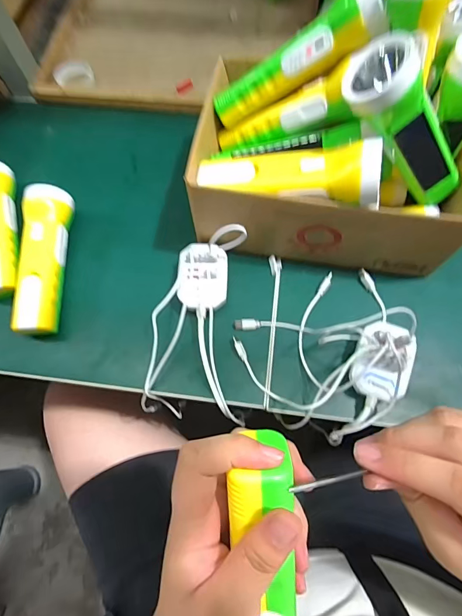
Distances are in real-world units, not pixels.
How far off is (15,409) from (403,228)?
1.207 m

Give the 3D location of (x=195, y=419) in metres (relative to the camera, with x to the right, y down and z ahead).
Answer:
(-0.061, 0.191, 0.614)

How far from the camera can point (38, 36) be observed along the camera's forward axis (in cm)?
54.9

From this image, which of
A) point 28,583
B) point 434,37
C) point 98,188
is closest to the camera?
point 434,37

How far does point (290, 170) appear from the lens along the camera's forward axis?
0.323m

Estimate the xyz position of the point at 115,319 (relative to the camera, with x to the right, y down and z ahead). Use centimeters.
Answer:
(-13.2, 1.3, 40.7)

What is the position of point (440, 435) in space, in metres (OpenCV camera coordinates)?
(0.102, 0.063, 0.177)

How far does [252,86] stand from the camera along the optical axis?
0.353 meters

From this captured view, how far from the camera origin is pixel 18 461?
1.112 m

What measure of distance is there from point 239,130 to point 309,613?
1.526ft

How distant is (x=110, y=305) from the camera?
16.26 inches

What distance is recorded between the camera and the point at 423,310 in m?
0.393

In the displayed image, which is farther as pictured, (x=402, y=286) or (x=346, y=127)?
(x=402, y=286)

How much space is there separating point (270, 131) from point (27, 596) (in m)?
1.227

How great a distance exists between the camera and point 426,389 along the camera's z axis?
0.369m

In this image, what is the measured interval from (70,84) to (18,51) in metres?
0.071

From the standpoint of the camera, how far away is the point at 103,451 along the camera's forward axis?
1.574 ft

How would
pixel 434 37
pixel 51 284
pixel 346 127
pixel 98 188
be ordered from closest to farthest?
pixel 434 37 < pixel 346 127 < pixel 51 284 < pixel 98 188

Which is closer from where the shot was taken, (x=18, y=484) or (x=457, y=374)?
(x=457, y=374)

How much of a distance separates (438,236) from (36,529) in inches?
47.12

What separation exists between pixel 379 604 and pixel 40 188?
53.6 centimetres

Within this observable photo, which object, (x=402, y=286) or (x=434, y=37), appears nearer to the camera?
(x=434, y=37)

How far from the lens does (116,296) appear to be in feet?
1.370
